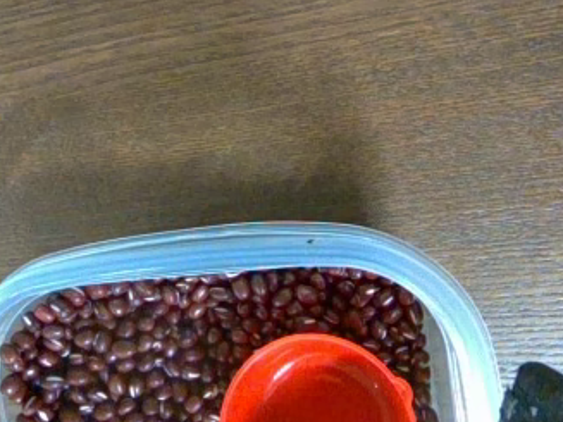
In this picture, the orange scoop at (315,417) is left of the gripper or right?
Right
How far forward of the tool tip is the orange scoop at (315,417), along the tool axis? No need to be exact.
5 centimeters
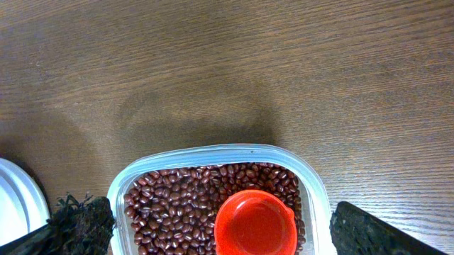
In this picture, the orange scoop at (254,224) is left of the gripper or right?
Right
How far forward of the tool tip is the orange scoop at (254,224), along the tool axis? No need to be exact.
6 centimeters
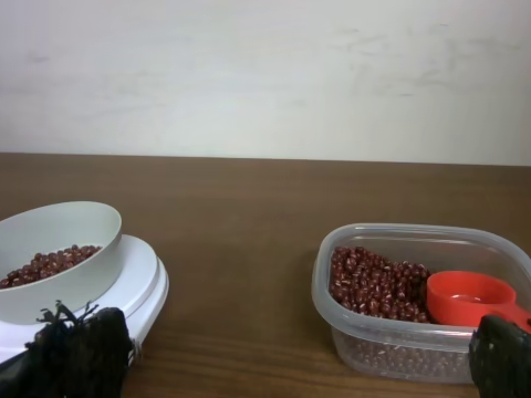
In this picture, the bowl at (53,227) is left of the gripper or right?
Left
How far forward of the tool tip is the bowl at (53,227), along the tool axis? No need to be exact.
22 centimeters
